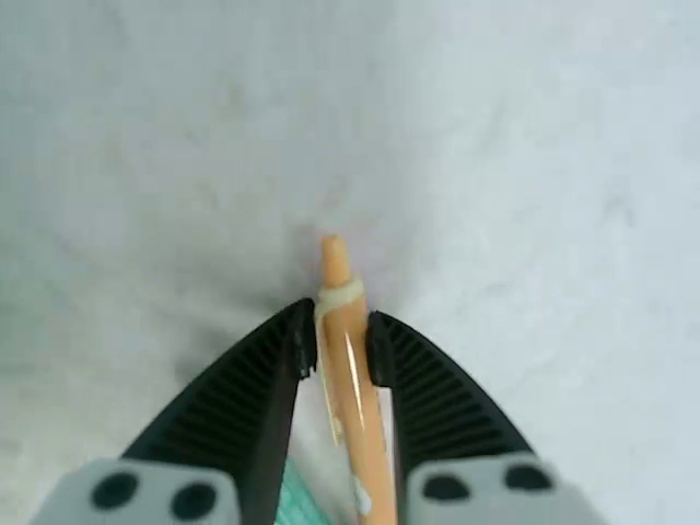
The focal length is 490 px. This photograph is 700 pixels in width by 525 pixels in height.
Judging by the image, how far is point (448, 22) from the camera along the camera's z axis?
12.7 cm

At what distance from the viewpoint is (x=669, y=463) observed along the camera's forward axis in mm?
189

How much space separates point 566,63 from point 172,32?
102 millimetres

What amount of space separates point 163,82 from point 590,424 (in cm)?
17.5

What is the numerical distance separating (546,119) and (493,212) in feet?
0.10

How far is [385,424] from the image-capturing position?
161 mm

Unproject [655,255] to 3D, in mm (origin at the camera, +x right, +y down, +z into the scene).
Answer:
(93, -2, 158)

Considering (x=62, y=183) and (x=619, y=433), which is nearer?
(x=62, y=183)

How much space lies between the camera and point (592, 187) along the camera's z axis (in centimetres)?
14.7

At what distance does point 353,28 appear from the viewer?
12.5 centimetres

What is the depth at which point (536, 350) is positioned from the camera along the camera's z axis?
0.17 m

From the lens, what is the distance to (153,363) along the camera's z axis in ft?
0.47

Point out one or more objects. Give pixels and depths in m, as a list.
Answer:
- orange pen (348, 373): 0.138 m

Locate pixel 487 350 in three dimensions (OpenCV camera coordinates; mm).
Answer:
(41, 29, 162)

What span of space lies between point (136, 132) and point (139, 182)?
0.01 m

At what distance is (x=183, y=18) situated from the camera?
0.387ft
